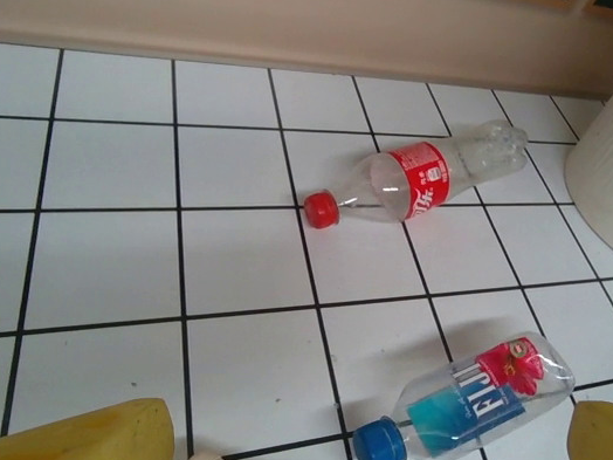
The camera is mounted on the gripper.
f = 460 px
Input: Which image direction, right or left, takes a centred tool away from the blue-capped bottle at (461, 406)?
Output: Left
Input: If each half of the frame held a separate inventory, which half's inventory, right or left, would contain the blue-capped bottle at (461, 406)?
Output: Right
